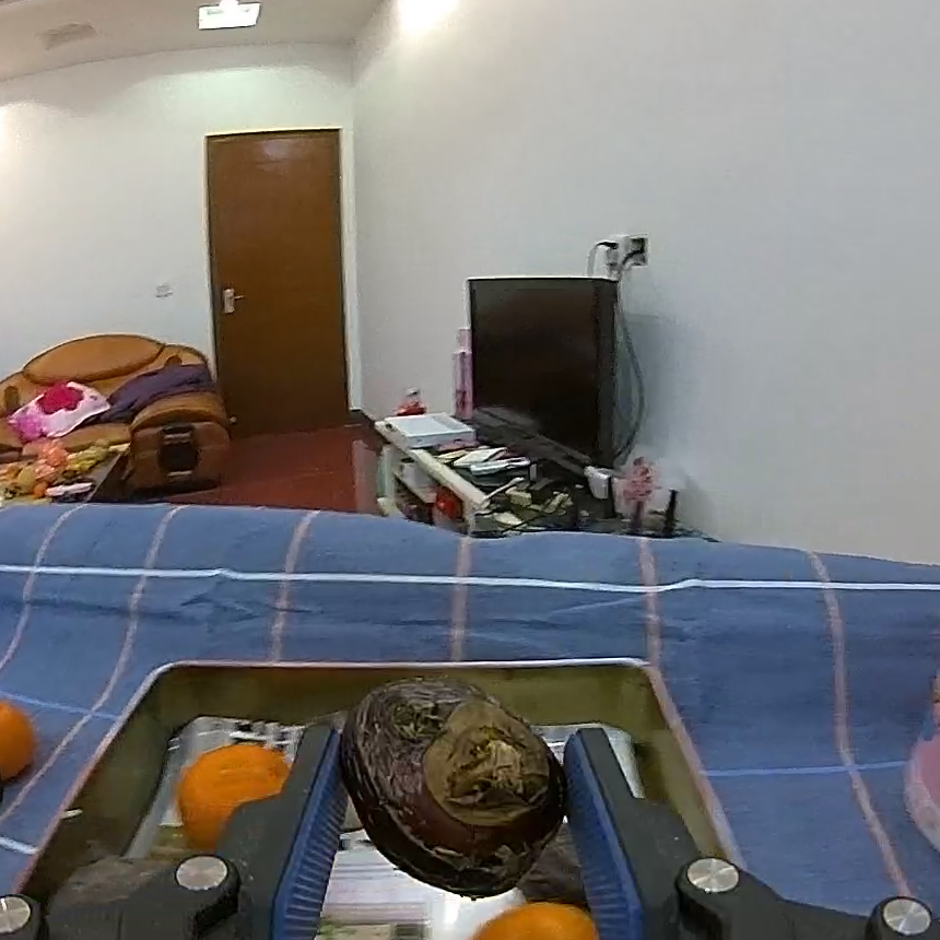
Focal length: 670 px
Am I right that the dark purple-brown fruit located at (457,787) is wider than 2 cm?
yes
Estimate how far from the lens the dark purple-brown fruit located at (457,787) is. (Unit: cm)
10.2
